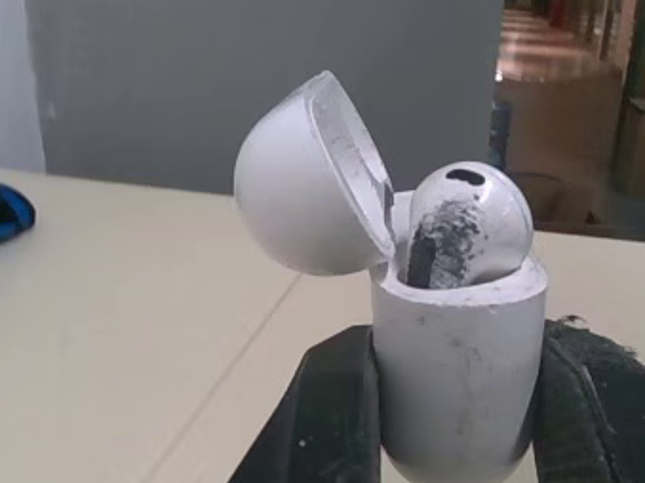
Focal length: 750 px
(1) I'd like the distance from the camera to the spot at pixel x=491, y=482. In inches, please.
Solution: About 3.3 inches
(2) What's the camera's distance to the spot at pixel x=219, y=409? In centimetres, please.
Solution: About 35.8 centimetres
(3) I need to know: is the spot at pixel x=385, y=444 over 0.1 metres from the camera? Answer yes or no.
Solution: No
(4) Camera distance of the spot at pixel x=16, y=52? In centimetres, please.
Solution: About 82.2 centimetres
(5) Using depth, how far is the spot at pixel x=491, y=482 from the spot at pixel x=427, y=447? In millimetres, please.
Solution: About 10 millimetres
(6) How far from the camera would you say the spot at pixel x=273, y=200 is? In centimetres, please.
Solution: About 8.1 centimetres
